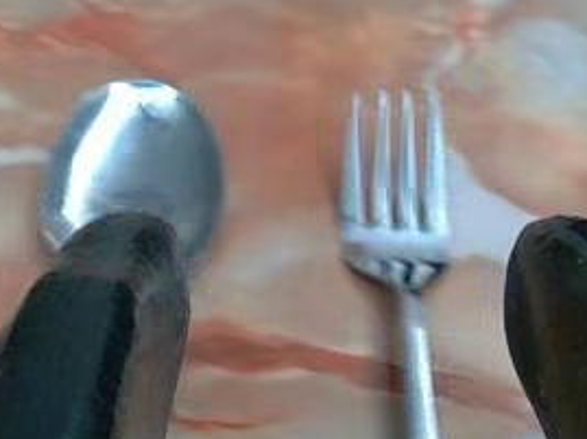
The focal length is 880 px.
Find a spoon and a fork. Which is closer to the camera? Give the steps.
Spoon: at (134, 160), depth ≈ 19.1 cm
Fork: at (413, 422), depth ≈ 15.9 cm
Comparison: 15.9 < 19.1
Answer: fork
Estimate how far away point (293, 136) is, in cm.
22.3
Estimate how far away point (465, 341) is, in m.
0.174
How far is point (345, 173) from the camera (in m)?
0.208
